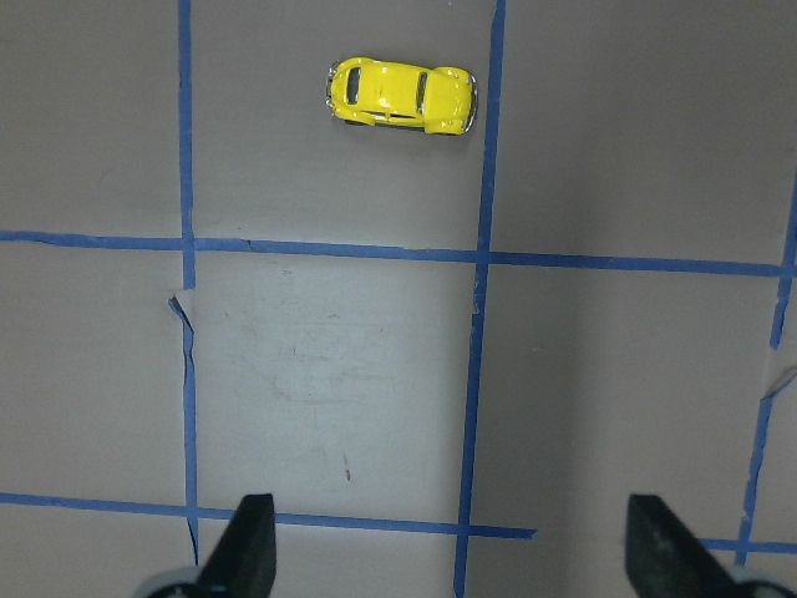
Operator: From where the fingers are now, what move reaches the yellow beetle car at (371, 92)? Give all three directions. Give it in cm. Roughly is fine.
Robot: 3 centimeters to the left, then 18 centimeters up, then 28 centimeters forward
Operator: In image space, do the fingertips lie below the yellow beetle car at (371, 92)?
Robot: yes
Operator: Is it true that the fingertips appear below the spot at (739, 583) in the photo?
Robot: no
